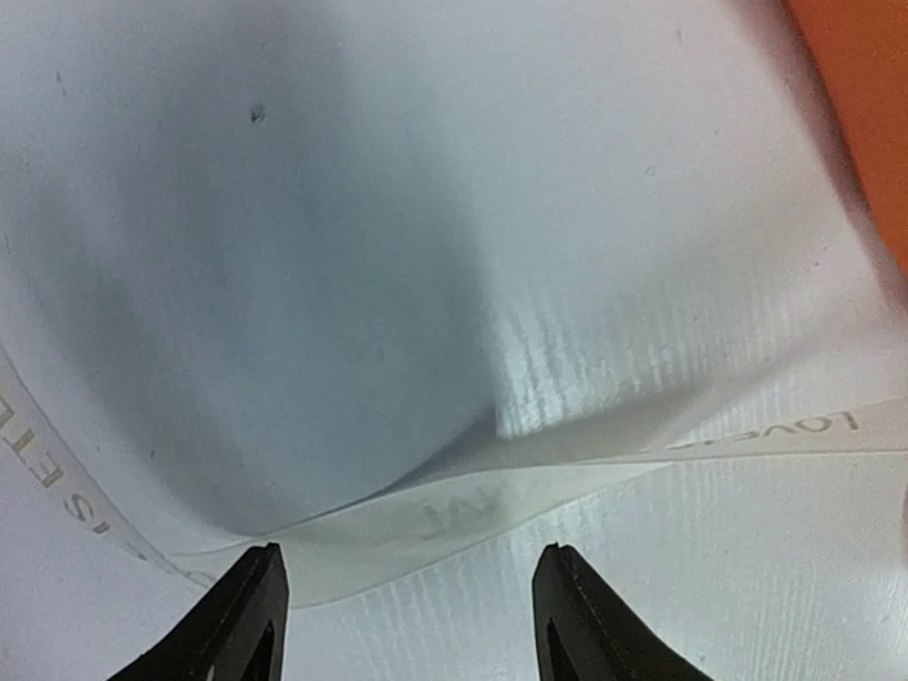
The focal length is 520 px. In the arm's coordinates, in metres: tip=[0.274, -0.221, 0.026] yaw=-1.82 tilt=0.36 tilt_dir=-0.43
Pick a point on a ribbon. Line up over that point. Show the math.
Ribbon: pixel (461, 507)
Where the gripper would land: (411, 503)
Error right in the image ≈ 0.013 m
Error up in the image ≈ -0.001 m
Image right, in the arm's axes = (cos(yaw), sin(yaw)) = (cos(-1.82), sin(-1.82)) = (-0.247, -0.969)
Image up, in the arm's axes = (-sin(yaw), cos(yaw)) = (0.969, -0.247)
Move = error right · image right + error up · image up = 0.013 · (-0.247, -0.969) + (-0.001) · (0.969, -0.247) = (-0.004, -0.012) m
Goal = tip + move = (0.274, -0.221) + (-0.004, -0.012) = (0.270, -0.233) m
Distance to move = √((-0.004)² + (-0.012)²) = 0.013 m
Lined up before the move (within 0.02 m)? 0.013 < 0.02, so yes
